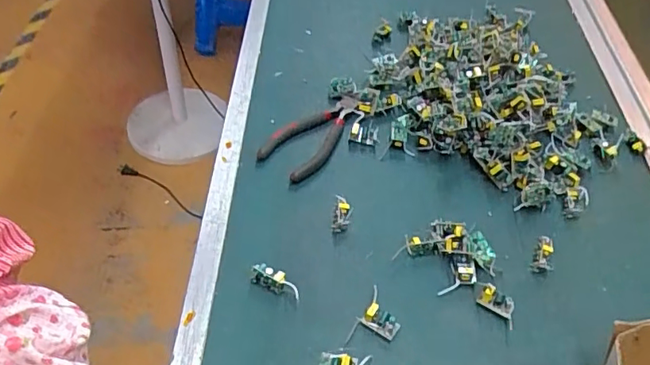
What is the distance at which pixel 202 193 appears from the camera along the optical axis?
1348 mm

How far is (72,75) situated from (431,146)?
148.9 cm

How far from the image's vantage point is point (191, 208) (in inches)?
52.95

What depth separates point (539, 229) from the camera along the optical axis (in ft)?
1.436

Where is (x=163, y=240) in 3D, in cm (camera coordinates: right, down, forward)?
(-37.1, 13.4, 125.1)

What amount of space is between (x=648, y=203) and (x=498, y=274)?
164mm

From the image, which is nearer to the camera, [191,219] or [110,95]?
[191,219]

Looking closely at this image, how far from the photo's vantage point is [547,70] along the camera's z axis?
54.6cm

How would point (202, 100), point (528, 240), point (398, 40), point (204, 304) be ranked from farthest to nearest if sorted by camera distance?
point (202, 100)
point (398, 40)
point (528, 240)
point (204, 304)

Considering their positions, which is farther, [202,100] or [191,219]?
[202,100]

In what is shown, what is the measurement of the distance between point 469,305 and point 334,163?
16.2 centimetres

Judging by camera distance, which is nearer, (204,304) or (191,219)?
(204,304)

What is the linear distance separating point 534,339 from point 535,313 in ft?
0.070

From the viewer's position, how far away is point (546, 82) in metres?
0.511

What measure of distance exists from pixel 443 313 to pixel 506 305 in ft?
0.144

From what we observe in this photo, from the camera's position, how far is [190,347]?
1.173 feet

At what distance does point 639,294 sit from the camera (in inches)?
16.12

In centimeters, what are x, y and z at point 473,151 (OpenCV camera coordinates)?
(12.9, -2.7, 47.5)

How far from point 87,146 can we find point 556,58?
1.287 m

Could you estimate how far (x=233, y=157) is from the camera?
469 mm

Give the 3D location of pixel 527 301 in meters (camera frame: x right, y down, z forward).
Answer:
(0.149, 0.088, 0.401)

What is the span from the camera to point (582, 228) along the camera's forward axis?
0.447 meters

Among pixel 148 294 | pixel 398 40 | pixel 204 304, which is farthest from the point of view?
pixel 148 294
